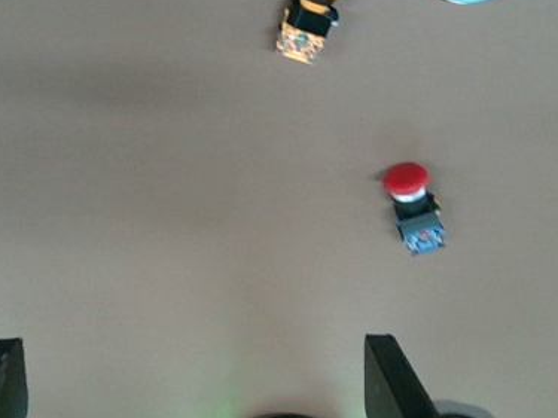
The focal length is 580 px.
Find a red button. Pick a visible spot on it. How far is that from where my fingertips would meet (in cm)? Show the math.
Where the fingertips would meet: at (194, 347), depth ~ 16.4 cm
Red button: at (405, 179), depth ~ 48.9 cm
Forward = object depth - fingertip depth = 48.9 - 16.4 = 32.5 cm
Right of the fingertips ~ 15.8 cm
Down from the fingertips ~ -2.4 cm
Distance = sqrt(forward**2 + right**2 + down**2) = sqrt(32.5**2 + 15.8**2 + (-2.4)**2) = 36.2 cm
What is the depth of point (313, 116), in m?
0.492
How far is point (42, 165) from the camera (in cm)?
52.2
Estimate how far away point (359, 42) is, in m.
0.464
